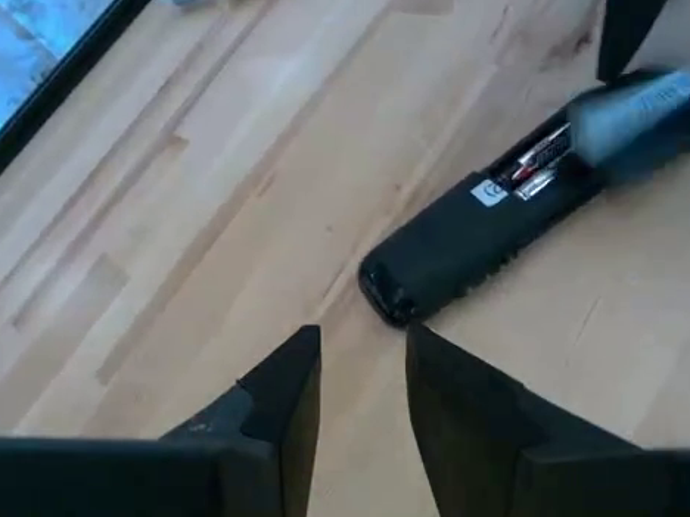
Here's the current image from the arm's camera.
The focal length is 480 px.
> Does the camera see the black remote control @ (476, 242) from a shorter distance than the spot at pixel (257, 461)? Return a boolean.
False
> What is the direct line distance between the spot at pixel (257, 461) and the black remote control @ (476, 242)?
Roughly 0.163 m.
> Determine the additional camera distance of the spot at pixel (223, 89) over the spot at pixel (558, 289).
By about 0.166 m.
